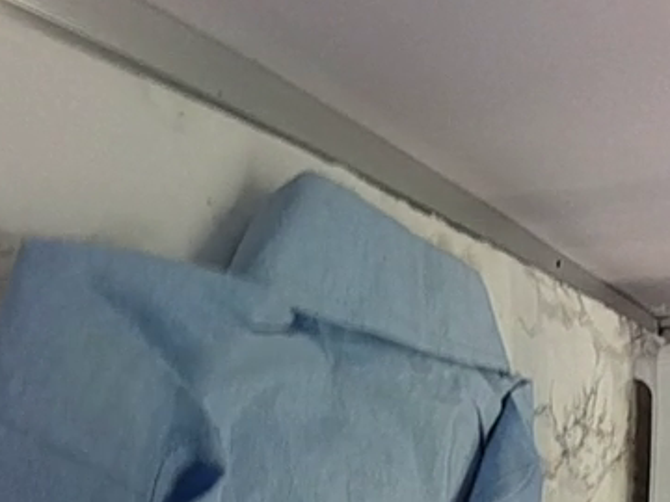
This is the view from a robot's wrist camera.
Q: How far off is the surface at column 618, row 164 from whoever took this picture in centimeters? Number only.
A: 26.9
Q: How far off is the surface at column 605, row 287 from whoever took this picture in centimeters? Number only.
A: 47.4
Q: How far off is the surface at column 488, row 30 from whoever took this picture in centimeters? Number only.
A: 18.3
